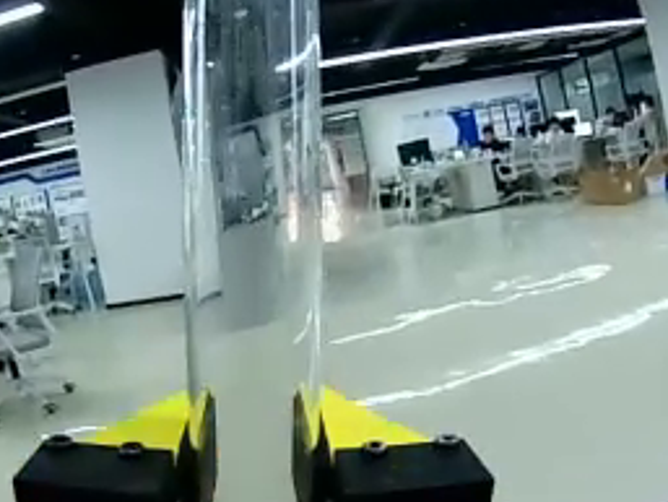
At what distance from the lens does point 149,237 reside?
16.054ft

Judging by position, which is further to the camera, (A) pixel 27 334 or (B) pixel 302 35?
(A) pixel 27 334

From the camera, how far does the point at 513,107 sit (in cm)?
571.2

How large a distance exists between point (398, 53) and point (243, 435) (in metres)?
5.622

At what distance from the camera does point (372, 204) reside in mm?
5818

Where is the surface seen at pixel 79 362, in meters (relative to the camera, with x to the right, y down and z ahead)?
(-1.736, 0.813, 3.473)

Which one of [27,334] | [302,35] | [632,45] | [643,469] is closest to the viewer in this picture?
[302,35]

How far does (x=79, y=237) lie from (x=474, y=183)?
4189 millimetres

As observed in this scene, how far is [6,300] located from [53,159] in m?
2.507

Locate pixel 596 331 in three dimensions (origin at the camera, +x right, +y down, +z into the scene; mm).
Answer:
(1350, 435, 2578)

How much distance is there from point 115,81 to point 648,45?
19.436ft

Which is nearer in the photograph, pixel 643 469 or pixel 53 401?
pixel 643 469

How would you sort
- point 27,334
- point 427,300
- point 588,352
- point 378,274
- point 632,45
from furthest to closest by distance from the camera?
point 632,45, point 378,274, point 427,300, point 27,334, point 588,352

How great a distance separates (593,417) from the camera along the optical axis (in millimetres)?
1839

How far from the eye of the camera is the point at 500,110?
18.683 feet

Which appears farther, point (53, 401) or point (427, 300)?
point (427, 300)

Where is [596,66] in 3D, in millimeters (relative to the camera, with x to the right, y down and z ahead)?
(3145, -2062, 5681)

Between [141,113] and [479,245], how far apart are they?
3.324 meters

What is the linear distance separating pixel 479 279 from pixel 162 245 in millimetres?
2832

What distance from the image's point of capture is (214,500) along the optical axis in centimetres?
9.1

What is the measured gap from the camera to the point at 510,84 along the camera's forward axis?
223.24 inches

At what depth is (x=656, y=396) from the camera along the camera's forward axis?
1.838 m

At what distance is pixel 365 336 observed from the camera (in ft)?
10.529
